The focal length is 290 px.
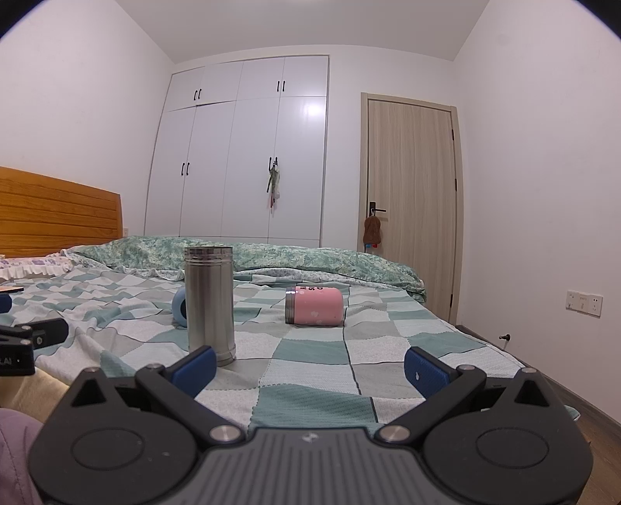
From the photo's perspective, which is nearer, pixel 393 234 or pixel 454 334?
pixel 454 334

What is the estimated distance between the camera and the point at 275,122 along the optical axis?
7.565 feet

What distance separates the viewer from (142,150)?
7.365 ft

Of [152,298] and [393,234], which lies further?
[393,234]

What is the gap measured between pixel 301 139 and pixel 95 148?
1766 millimetres

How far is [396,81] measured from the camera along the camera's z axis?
2.181 m

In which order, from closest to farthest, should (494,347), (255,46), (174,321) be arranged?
(494,347) < (174,321) < (255,46)

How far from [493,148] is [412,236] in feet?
3.320

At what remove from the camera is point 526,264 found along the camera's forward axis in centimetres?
138.8

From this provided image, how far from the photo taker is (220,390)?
0.263m

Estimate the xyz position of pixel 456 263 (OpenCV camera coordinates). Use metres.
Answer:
(1.252, -0.149, 2.273)

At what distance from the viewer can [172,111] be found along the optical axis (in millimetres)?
2379

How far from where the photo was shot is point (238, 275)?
3.713ft

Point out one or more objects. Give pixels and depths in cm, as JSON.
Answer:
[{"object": "soft checked bedspread", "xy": [311, 350], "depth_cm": 41.0}]

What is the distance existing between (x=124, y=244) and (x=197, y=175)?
1297 millimetres

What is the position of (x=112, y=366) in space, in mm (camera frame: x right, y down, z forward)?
(-214, 92, 248)

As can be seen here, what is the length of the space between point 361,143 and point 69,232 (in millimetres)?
2405

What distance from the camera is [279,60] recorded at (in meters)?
2.251
